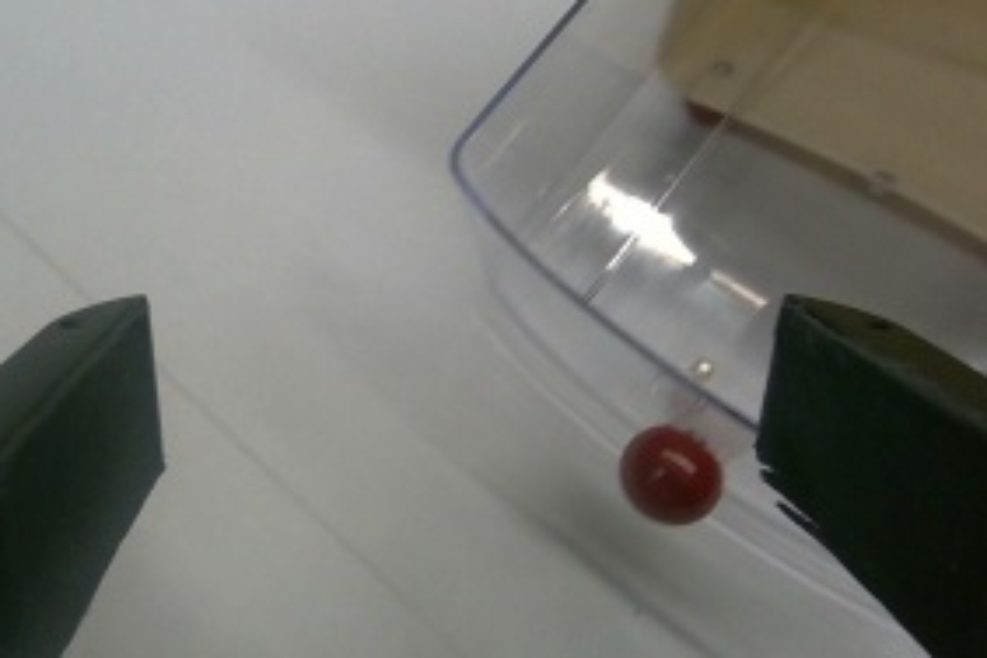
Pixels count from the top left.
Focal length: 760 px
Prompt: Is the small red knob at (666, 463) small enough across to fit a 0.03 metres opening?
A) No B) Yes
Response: B

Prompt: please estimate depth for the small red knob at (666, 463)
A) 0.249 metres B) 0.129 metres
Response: B

